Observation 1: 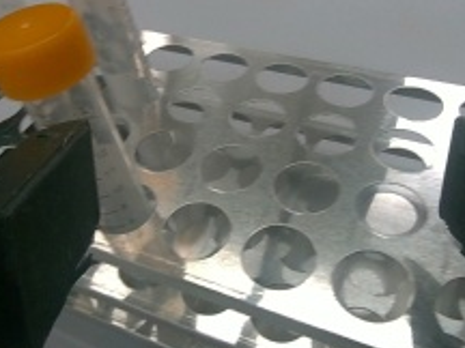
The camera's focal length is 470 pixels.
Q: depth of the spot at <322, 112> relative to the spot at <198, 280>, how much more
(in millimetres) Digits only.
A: 36
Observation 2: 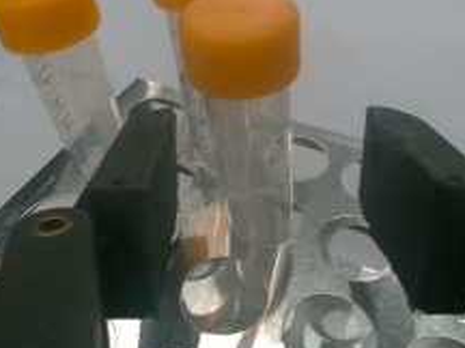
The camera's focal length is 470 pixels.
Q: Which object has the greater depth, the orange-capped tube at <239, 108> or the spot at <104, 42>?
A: spot at <104, 42>
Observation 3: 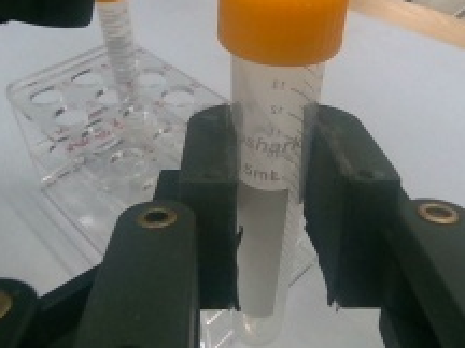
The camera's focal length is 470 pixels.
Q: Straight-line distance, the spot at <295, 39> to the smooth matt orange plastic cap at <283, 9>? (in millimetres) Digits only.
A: 5
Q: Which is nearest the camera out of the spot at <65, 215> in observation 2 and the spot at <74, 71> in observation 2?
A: spot at <65, 215> in observation 2
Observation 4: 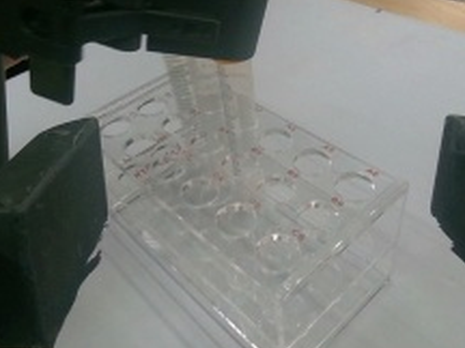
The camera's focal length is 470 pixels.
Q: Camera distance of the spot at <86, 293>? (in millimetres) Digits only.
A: 261
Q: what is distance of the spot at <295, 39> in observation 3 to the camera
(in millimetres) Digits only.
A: 65
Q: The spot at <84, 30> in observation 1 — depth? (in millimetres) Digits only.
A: 97
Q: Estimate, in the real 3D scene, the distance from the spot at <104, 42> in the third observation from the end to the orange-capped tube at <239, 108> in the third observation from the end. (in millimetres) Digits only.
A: 266
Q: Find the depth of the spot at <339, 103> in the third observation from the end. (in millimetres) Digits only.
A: 268
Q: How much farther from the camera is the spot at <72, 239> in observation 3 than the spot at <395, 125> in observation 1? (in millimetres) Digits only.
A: 115
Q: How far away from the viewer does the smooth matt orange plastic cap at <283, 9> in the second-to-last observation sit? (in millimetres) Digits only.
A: 61
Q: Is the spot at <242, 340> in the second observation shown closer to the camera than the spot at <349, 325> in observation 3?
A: yes
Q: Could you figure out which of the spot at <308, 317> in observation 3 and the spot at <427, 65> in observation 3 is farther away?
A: spot at <427, 65> in observation 3
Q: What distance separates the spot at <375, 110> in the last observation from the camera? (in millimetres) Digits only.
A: 351
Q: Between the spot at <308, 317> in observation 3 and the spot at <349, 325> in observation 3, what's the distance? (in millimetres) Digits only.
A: 20
